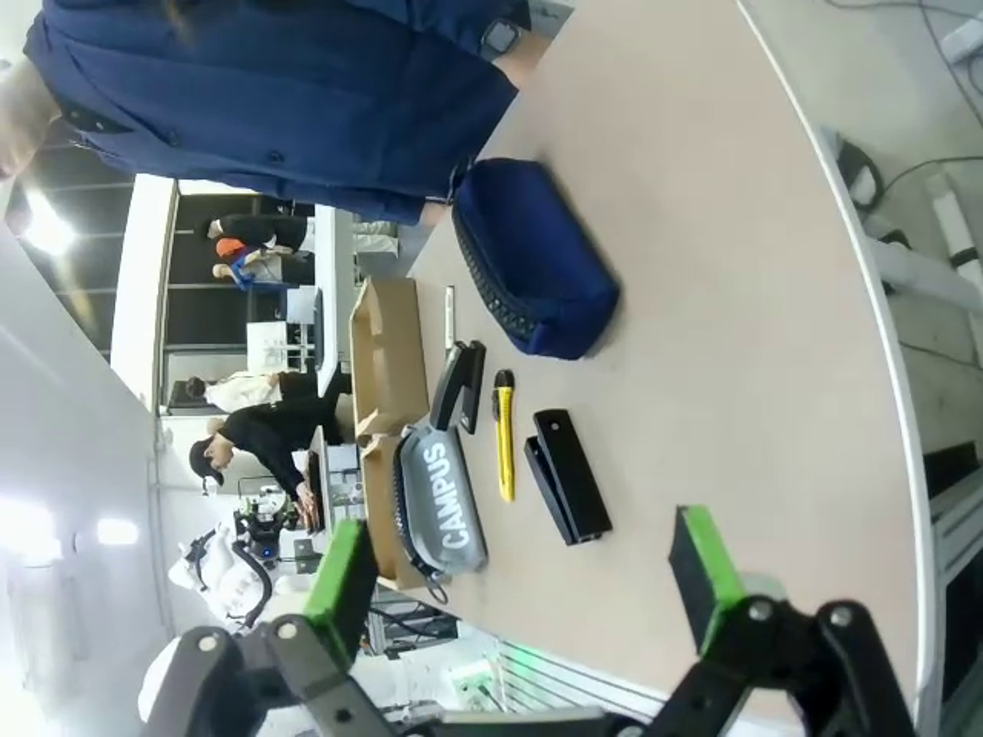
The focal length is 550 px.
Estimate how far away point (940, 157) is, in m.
0.772
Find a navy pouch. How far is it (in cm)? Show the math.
Pixel: (539, 263)
Edge pixels: (478, 291), (583, 226)
Span in the image = √((583 - 478)² + (291 - 226)²) = 123 px
True span ≈ 10.5 cm
Depth = focal length × true span / span in the image = 550 × 10.5 / 123 = 47.0 cm
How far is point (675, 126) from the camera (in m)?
0.349
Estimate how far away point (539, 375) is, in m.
0.545
